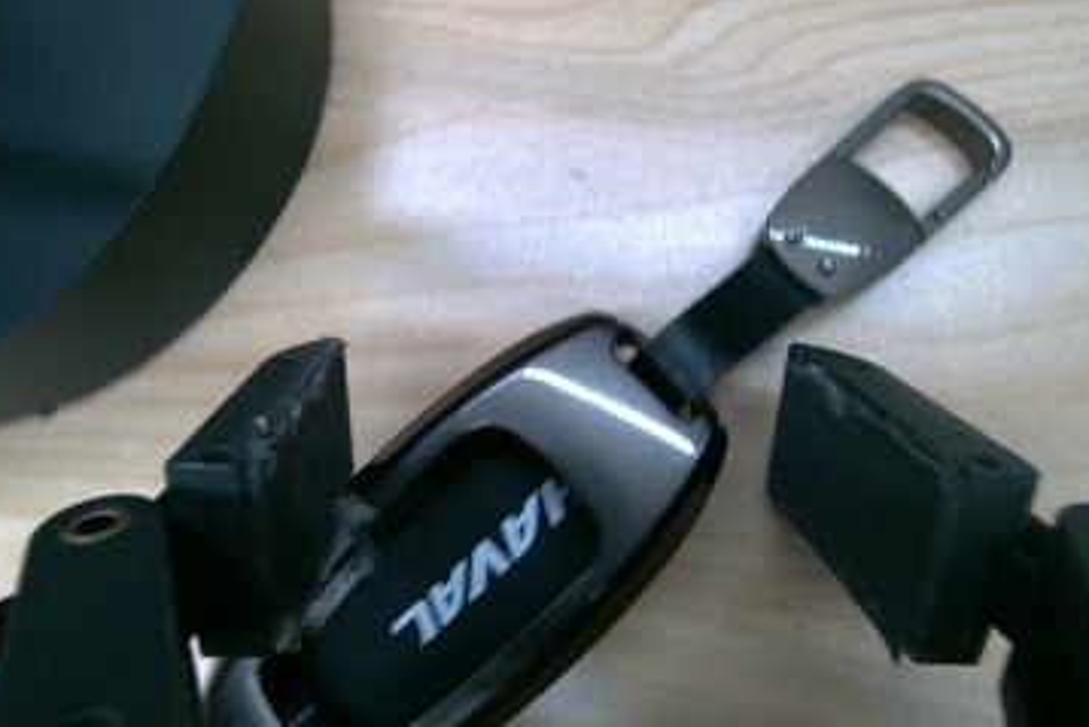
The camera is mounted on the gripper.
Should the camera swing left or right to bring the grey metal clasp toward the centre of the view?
Right.
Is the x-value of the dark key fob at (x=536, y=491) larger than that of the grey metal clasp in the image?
No.
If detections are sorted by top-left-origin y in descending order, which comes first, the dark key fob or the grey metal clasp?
The dark key fob.
